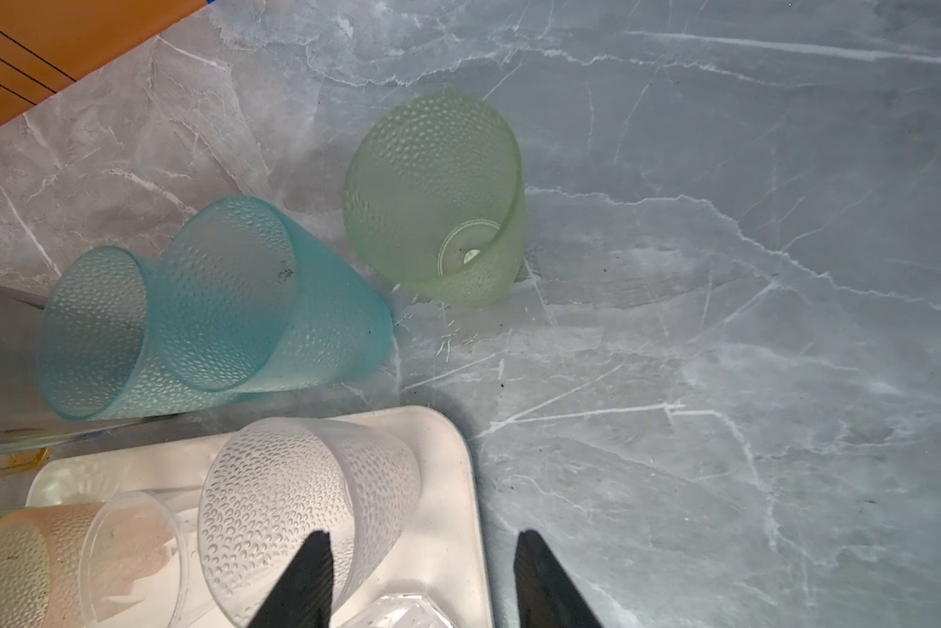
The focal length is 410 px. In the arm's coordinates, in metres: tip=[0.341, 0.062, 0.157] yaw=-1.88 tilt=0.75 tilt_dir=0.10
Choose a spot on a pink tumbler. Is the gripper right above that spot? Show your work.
Pink tumbler: pixel (27, 584)
Going straight down, the gripper lands at: (515, 468)
Error right in the image ~ -0.259 m
Error up in the image ~ -0.057 m
Image right, in the arm's axes = (cos(yaw), sin(yaw)) = (cos(-1.88), sin(-1.88)) = (-0.304, -0.953)
Image up, in the arm's axes = (-sin(yaw), cos(yaw)) = (0.953, -0.304)
Move = error right * image right + error up * image up = -0.259 * (-0.304, -0.953) + (-0.057) * (0.953, -0.304) = (0.024, 0.264) m
New position = tip + move = (0.341, 0.062) + (0.024, 0.264) = (0.365, 0.326) m
Length of the move = sqrt(0.024**2 + 0.264**2) = 0.265 m
Lined up (within 0.02 m)? 0.265 >= 0.02, so no
